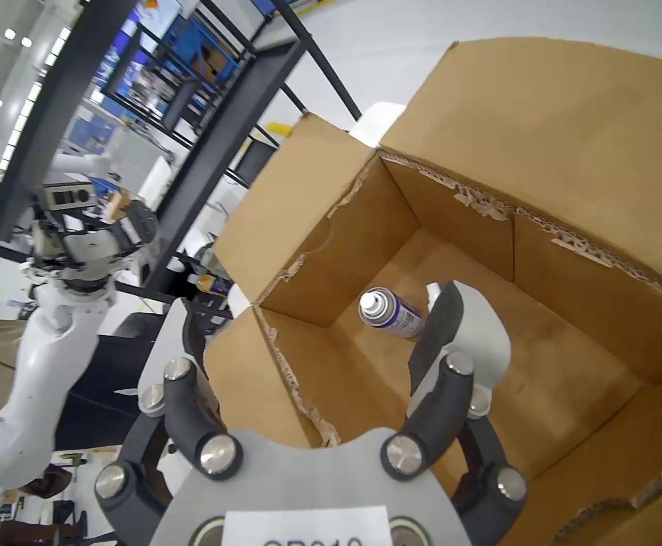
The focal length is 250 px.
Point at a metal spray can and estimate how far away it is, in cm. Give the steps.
Position in the image: (389, 312)
Edge pixels: (380, 329), (400, 298)
Apparent size = √((400 - 380)² + (329 - 298)²) = 37 px
Real size ≈ 3.9 cm
Depth = focal length × real size / apparent size = 250 × 3.9 / 37 = 26.4 cm
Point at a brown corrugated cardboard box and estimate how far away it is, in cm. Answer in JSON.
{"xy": [518, 129], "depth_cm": 17.0}
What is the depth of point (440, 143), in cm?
21.2
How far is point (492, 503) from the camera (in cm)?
6.1
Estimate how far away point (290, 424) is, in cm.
21.1
